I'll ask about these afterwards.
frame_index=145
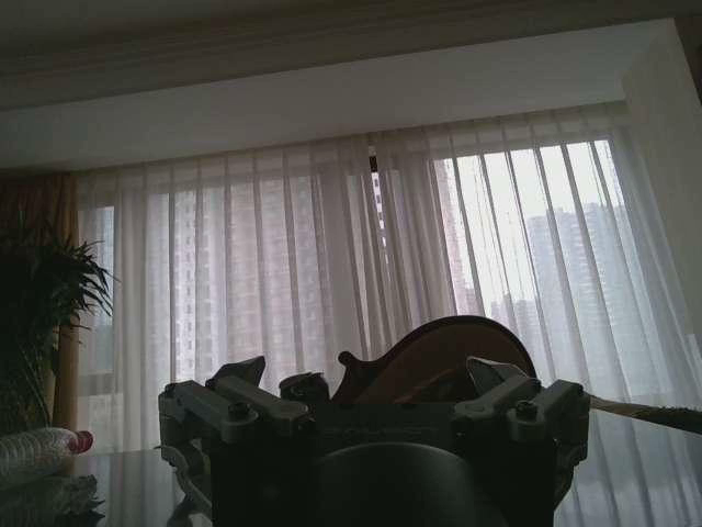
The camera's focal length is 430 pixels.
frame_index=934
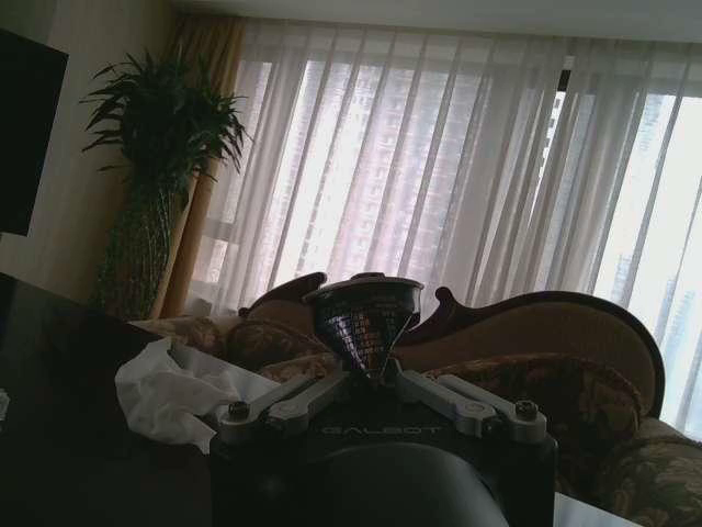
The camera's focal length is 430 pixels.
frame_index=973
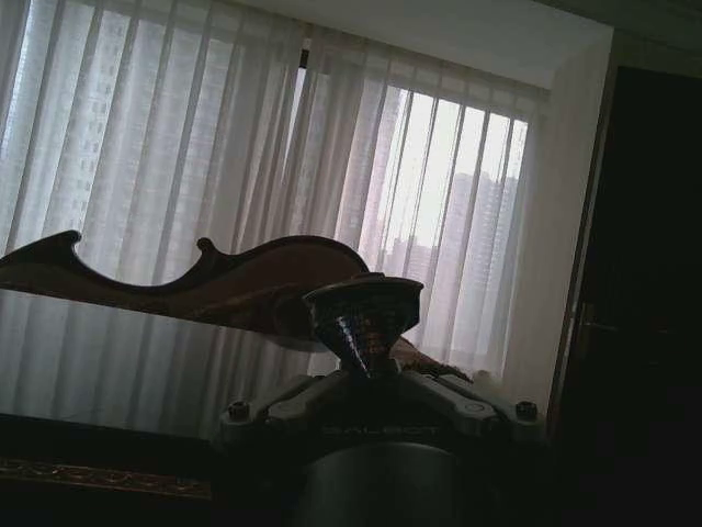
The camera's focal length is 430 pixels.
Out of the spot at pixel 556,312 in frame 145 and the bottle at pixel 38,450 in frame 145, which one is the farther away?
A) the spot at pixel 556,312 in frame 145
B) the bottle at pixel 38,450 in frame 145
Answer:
A)
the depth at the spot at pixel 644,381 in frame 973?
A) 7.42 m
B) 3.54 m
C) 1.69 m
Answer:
C)
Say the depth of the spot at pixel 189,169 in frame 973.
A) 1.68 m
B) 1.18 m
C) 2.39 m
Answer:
C)
